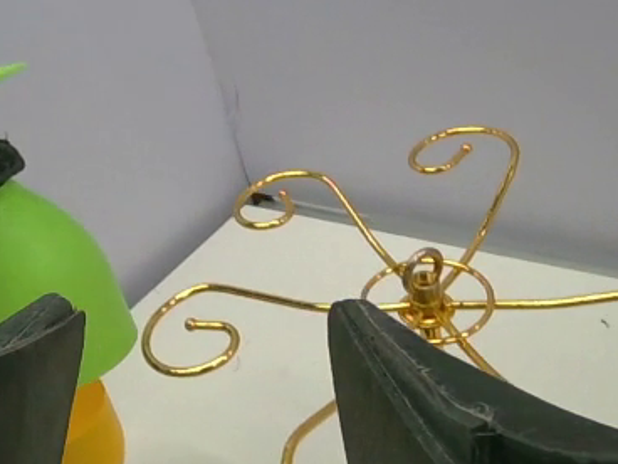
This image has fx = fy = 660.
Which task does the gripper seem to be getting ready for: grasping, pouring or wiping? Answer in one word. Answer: Grasping
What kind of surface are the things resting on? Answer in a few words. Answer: A plain white surface
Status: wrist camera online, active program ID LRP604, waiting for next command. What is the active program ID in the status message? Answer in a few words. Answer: LRP604
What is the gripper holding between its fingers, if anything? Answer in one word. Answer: Nothing
In the actual world, the gold scrolls at pixel (427, 278) are how far from the spot at (445, 108)? Reply in plain English. Answer: Roughly 52.0cm in a straight line.
